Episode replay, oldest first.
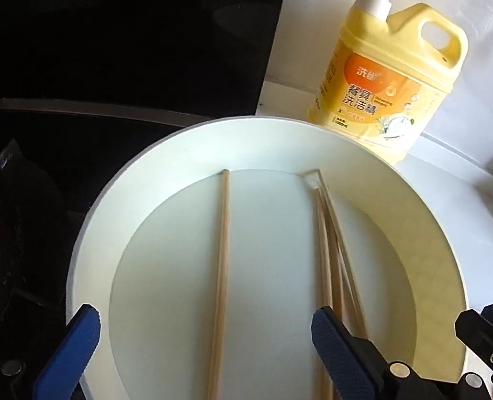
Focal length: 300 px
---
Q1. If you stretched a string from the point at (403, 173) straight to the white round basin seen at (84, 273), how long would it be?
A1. approximately 40.3 centimetres

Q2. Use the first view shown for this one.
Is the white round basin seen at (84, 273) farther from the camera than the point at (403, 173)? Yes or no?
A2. no

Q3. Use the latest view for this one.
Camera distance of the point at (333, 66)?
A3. approximately 28.1 centimetres

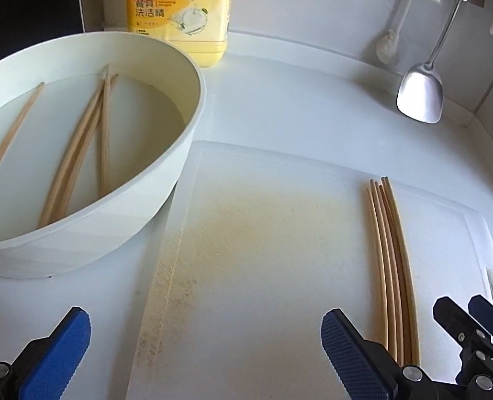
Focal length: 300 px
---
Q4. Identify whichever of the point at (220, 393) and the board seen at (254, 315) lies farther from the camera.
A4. the board seen at (254, 315)

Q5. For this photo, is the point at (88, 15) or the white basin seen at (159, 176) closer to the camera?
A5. the white basin seen at (159, 176)

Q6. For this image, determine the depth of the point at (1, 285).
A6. approximately 16.1 centimetres

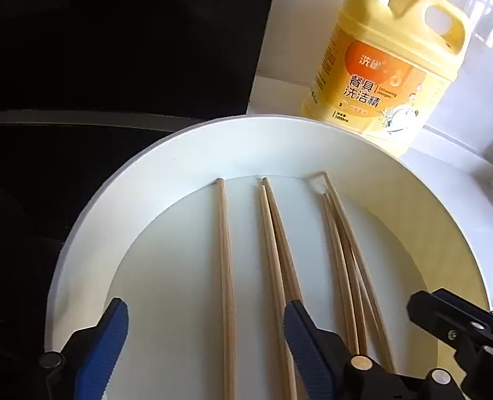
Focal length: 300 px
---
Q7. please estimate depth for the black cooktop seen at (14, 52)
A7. approximately 21.0 centimetres

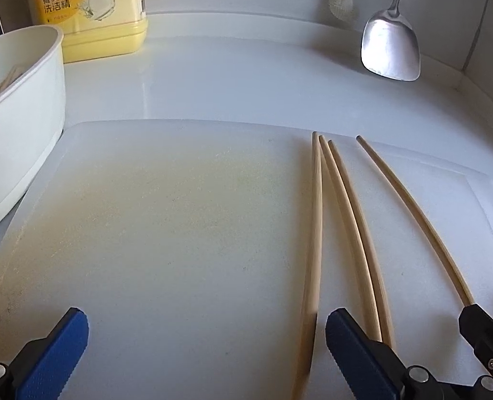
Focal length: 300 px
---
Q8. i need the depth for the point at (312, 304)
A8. approximately 12.2 centimetres

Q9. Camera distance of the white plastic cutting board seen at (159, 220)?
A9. approximately 14.3 centimetres

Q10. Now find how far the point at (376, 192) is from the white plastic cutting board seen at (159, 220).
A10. approximately 13.3 centimetres

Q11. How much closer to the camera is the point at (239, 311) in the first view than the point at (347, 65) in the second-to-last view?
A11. 4.0 centimetres

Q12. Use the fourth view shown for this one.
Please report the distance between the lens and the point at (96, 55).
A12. approximately 30.6 centimetres

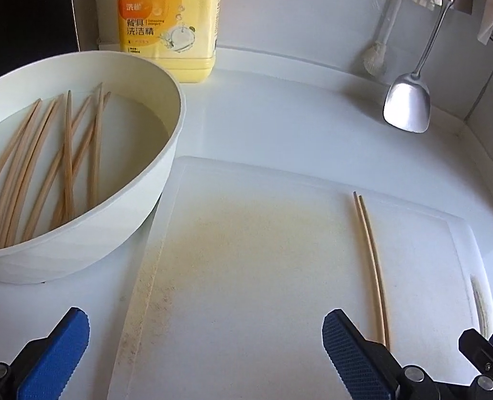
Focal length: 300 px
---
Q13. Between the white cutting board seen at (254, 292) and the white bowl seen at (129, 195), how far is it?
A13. approximately 11.4 centimetres

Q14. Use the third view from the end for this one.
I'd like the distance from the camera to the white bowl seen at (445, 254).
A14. approximately 20.5 centimetres

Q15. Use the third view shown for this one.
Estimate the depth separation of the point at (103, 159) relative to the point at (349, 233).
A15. approximately 3.6 centimetres

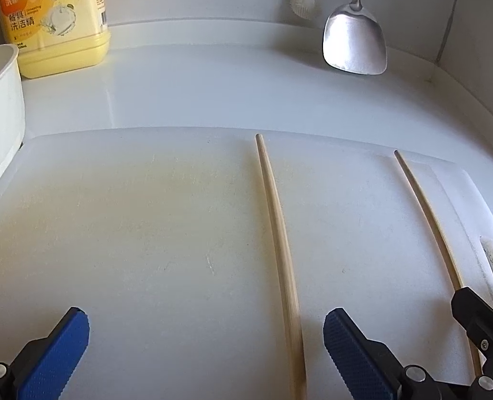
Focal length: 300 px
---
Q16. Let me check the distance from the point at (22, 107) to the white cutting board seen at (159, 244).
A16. approximately 18.7 centimetres

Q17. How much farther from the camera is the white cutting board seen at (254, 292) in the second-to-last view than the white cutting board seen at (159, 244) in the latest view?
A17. 7.6 centimetres

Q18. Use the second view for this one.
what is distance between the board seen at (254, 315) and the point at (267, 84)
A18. approximately 31.4 centimetres

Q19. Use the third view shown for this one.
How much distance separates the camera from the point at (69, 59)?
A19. approximately 23.1 centimetres

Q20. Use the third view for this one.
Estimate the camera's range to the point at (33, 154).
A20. approximately 24.6 centimetres

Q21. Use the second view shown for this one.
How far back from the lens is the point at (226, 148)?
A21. approximately 27.6 centimetres

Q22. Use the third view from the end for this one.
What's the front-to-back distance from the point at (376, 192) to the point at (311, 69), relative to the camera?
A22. approximately 14.7 centimetres

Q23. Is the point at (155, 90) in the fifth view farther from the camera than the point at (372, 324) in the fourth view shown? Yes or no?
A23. yes

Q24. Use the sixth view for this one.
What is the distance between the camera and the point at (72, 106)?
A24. approximately 24.0 centimetres

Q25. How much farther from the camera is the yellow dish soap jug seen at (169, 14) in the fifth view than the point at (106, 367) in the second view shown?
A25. 17.0 centimetres

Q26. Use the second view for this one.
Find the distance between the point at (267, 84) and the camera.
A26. approximately 38.8 centimetres

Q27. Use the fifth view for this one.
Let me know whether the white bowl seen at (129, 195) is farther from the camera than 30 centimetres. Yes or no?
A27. no

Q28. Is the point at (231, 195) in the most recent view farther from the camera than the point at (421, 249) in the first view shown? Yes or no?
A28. no

